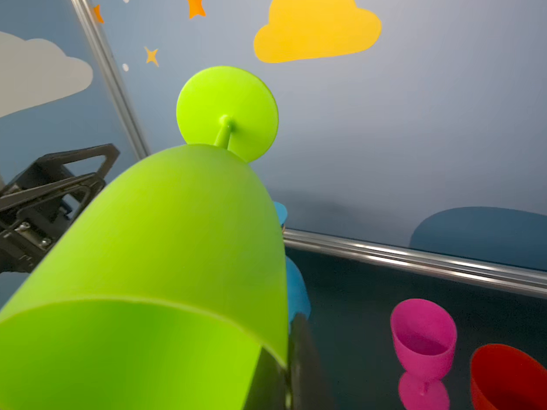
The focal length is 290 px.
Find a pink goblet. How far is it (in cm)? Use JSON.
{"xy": [424, 332], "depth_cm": 45.8}
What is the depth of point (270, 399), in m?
0.063
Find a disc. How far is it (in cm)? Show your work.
Pixel: (224, 91)
Edge pixels: (179, 95), (277, 125)
Size in pixels = sqrt((277 - 179)^2 + (125 - 95)^2) = 102 px
Actual size: about 6.0 cm
Depth = focal length * actual size / size in pixels = 290 * 6.0 / 102 = 17.1 cm
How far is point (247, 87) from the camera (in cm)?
16.6
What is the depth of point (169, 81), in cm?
77.8
